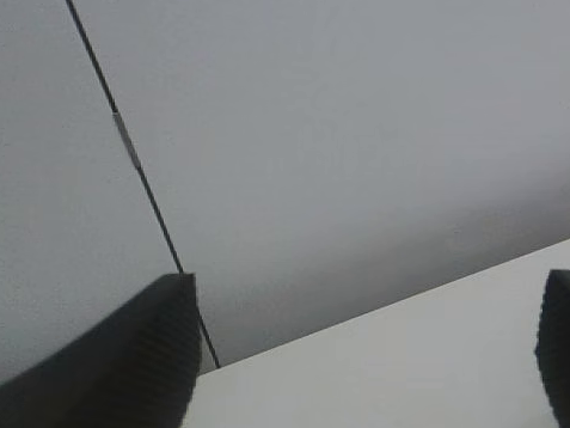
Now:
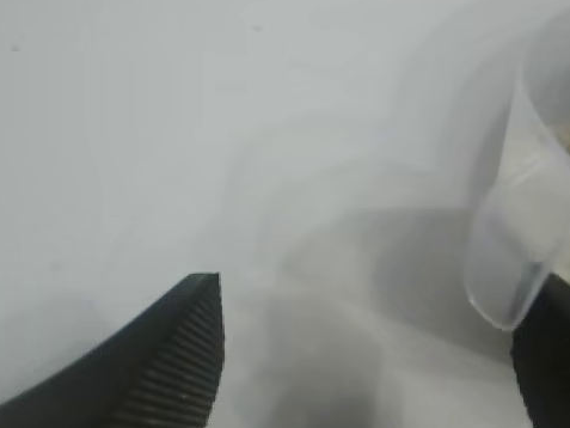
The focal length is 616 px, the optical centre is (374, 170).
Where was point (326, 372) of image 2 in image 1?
out of view
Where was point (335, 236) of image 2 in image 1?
out of view
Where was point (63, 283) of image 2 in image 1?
out of view
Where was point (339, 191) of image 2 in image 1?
out of view
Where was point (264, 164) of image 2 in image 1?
out of view
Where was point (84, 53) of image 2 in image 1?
out of view
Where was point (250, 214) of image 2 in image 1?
out of view
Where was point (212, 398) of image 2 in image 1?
on the gripper
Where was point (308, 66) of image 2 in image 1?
out of view
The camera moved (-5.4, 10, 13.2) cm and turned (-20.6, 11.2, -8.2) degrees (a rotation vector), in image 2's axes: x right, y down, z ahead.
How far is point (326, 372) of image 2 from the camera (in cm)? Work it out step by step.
In image 1: out of view, so can't triangulate
Estimated depth ~ 17.8 cm
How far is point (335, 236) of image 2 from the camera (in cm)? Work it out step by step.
In image 1: out of view, so can't triangulate
Estimated depth ~ 20.6 cm
